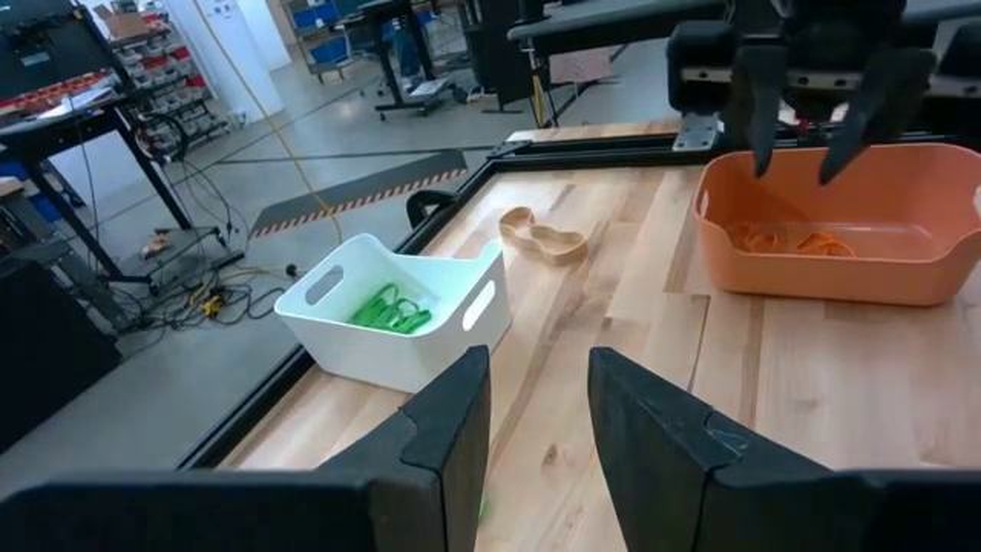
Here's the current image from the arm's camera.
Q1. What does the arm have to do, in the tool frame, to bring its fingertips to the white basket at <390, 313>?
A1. left: 12.5 centimeters, down: 16.1 centimeters and forward: 39.6 centimeters

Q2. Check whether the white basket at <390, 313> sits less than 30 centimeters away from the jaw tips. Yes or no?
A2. no

